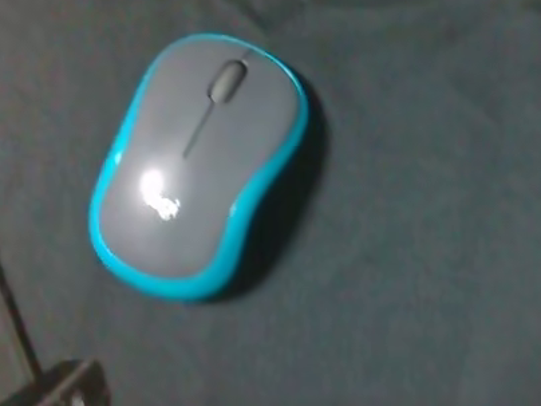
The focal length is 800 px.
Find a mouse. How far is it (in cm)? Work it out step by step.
Position in the image: (213, 125)
Edge pixels: (133, 286), (253, 46)
Apparent size = sqrt((253 - 133)**2 + (286 - 46)**2) = 268 px
Physical size ~ 9.9 cm
Depth = focal length * physical size / apparent size = 800 * 9.9 / 268 = 29.6 cm
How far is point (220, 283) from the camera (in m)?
0.295
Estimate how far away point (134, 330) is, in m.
0.317
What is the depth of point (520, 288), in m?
0.323
